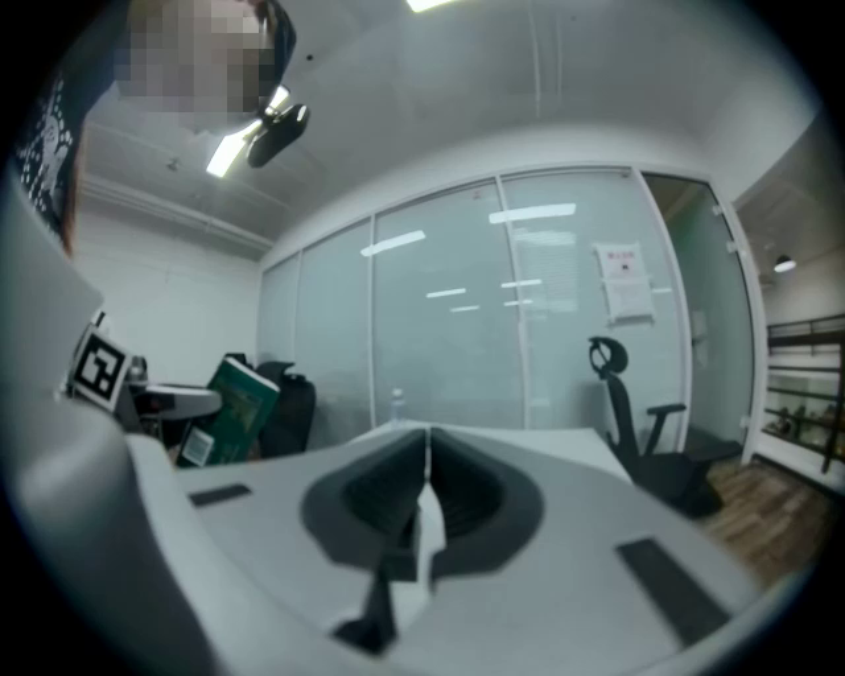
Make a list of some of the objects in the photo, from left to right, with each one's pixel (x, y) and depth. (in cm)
black office chair: [285, 432]; 75.6 cm
clear plastic bottle: [398, 402]; 75.1 cm

